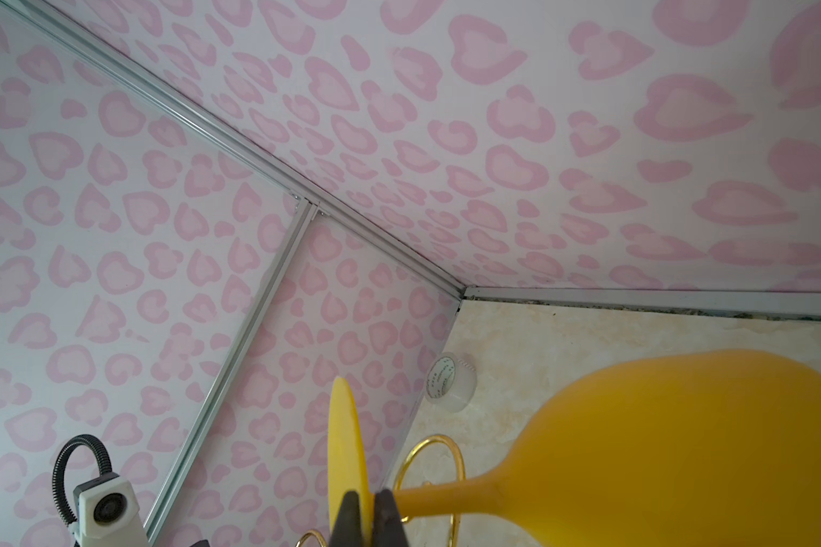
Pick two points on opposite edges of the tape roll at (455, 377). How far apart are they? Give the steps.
Real size: about 10.2 cm
Edge pixels: (429, 370), (473, 395)
Size in pixels = sqrt((473 - 429)^2 + (395 - 370)^2) = 51 px
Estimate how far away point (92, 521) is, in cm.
26.7
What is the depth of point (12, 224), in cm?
59.2
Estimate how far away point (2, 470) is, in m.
0.608
